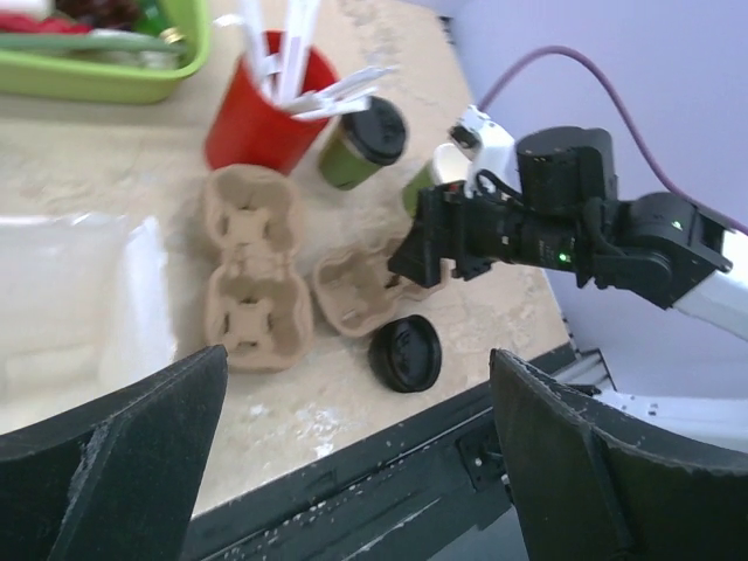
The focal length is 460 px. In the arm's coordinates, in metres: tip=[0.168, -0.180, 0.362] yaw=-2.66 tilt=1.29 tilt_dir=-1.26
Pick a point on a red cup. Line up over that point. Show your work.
Red cup: pixel (255, 133)
Where the gripper would land: (171, 436)
Error right in the image ≈ 0.015 m
Error up in the image ≈ 0.285 m
Image right, in the arm's axes = (cos(yaw), sin(yaw)) = (cos(-2.66), sin(-2.66)) = (-0.886, -0.463)
Image up, in the arm's axes = (-sin(yaw), cos(yaw)) = (0.463, -0.886)
Move = error right · image right + error up · image up = 0.015 · (-0.886, -0.463) + 0.285 · (0.463, -0.886) = (0.119, -0.259) m
Target = tip + move = (0.168, -0.180) + (0.119, -0.259) = (0.287, -0.439) m
Length of the move = √(0.119² + (-0.259)²) = 0.285 m
Lined up to begin with (within 0.02 m)? 0.285 ≥ 0.02, so no
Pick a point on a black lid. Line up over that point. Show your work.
Black lid: pixel (378, 133)
Where the gripper would land: (171, 436)
Error right in the image ≈ 0.153 m
Error up in the image ≈ 0.339 m
Image right, in the arm's axes = (cos(yaw), sin(yaw)) = (cos(-2.66), sin(-2.66)) = (-0.886, -0.463)
Image up, in the arm's axes = (-sin(yaw), cos(yaw)) = (0.463, -0.886)
Move = error right · image right + error up · image up = 0.153 · (-0.886, -0.463) + 0.339 · (0.463, -0.886) = (0.021, -0.371) m
Target = tip + move = (0.168, -0.180) + (0.021, -0.371) = (0.189, -0.551) m
Length of the move = √(0.021² + (-0.371)²) = 0.372 m
Lined up to begin with (within 0.02 m)? 0.372 ≥ 0.02, so no
